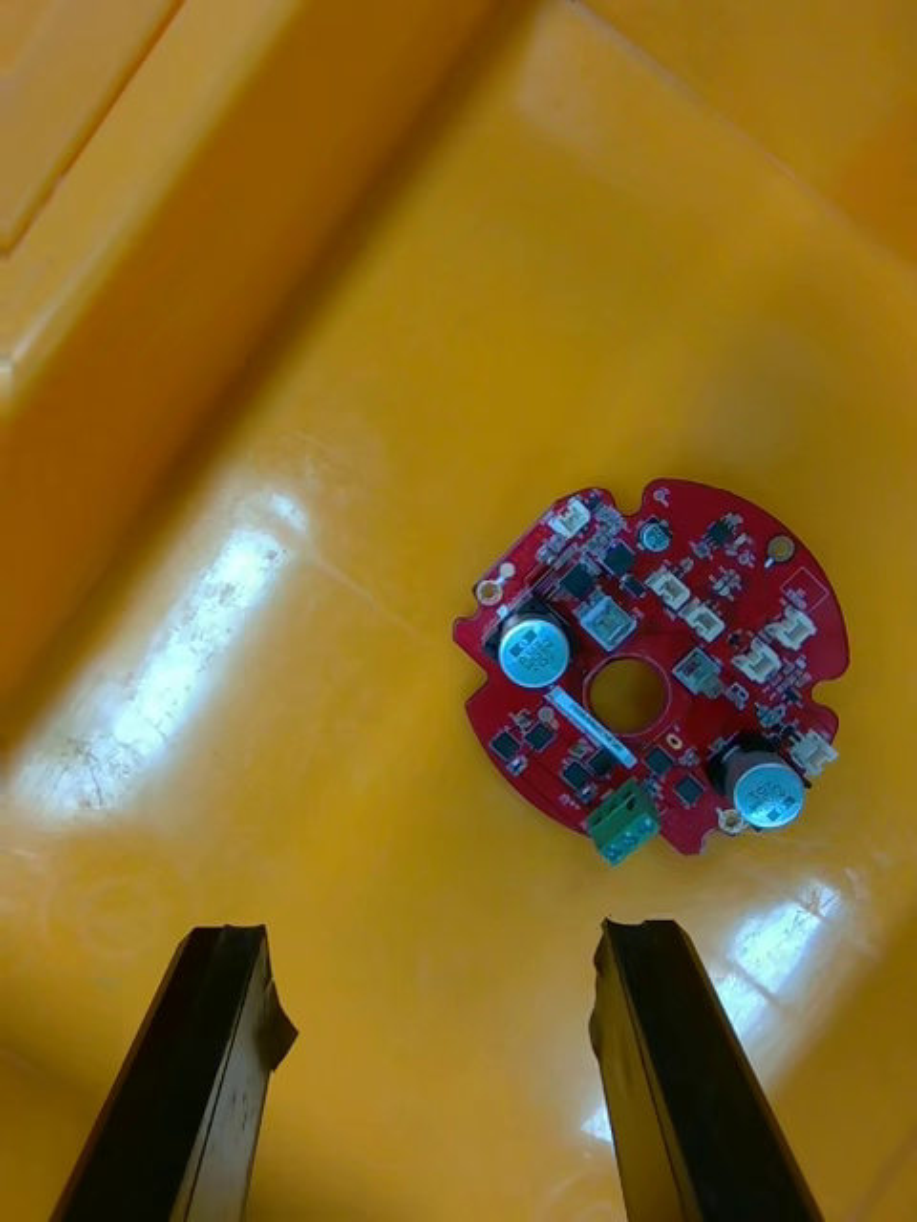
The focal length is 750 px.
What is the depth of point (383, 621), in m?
0.19
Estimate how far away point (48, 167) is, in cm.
12.2
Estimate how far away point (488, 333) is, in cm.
18.5
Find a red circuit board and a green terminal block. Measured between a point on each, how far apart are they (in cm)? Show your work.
Red circuit board: at (725, 558), depth: about 17.6 cm
Green terminal block: at (629, 816), depth: about 17.7 cm
Difference across the image: about 6.5 cm
Depth difference = 17.7 - 17.6 = 0.1 cm
Total distance = sqrt(difference across the image^2 + depth difference^2) = sqrt(6.5^2 + 0.1^2) = 6.5 cm
